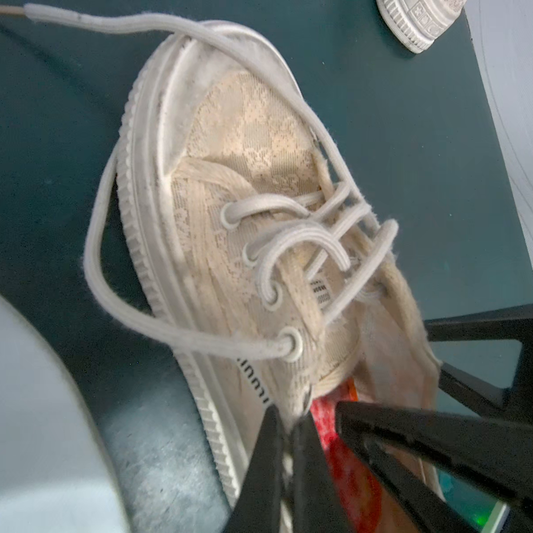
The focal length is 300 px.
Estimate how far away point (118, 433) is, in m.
0.124
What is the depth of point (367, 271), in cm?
11.2
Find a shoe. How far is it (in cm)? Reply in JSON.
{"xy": [285, 319], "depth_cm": 9.5}
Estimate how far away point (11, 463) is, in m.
0.093
